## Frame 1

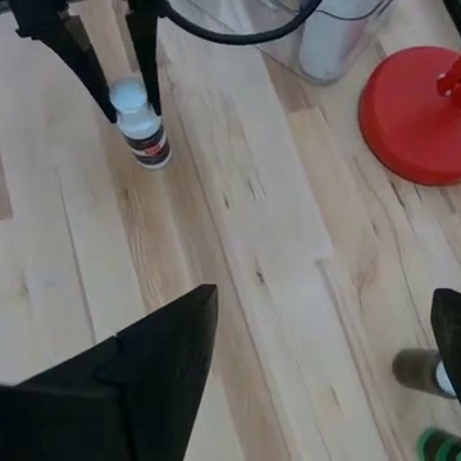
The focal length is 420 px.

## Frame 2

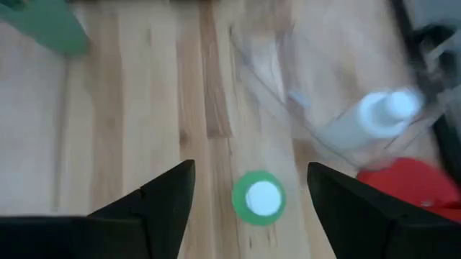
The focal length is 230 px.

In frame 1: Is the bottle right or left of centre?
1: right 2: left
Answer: 2: left
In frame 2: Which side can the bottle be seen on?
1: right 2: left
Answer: 1: right
